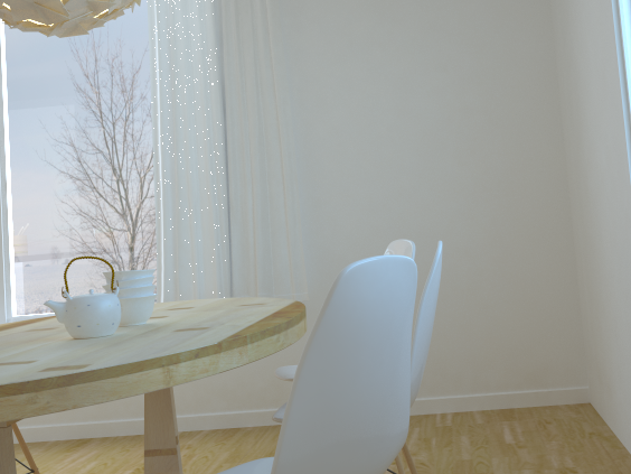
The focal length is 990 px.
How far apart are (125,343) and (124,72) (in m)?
3.20

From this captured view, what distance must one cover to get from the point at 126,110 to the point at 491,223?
2034 mm

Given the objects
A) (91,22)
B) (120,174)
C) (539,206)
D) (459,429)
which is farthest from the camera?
(120,174)

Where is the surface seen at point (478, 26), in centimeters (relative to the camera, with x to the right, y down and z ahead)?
(84, -109, 501)

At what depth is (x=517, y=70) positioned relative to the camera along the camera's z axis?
4.99 metres

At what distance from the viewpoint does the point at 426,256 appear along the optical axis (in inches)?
200

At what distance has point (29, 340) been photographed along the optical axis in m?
2.77

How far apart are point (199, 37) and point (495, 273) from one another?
1.95 metres

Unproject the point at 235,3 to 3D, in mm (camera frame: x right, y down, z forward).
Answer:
(-419, -1211, 5108)

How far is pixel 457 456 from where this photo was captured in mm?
4128

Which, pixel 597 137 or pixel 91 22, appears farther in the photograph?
pixel 597 137

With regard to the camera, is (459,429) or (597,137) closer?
(597,137)

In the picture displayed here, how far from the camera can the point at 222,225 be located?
5087 mm

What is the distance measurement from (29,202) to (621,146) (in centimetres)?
331

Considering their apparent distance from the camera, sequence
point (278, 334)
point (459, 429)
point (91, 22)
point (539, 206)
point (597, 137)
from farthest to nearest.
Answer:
point (539, 206) > point (459, 429) > point (597, 137) > point (91, 22) > point (278, 334)

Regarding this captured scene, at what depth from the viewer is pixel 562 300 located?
499 cm

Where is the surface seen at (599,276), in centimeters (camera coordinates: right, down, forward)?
(122, 17, 424)

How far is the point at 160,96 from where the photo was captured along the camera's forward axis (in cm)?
516

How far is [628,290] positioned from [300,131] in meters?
2.13

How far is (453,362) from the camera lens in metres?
5.06

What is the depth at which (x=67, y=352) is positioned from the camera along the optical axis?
234cm

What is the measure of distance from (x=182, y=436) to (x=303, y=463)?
3.48m

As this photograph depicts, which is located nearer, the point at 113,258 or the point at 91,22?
the point at 91,22
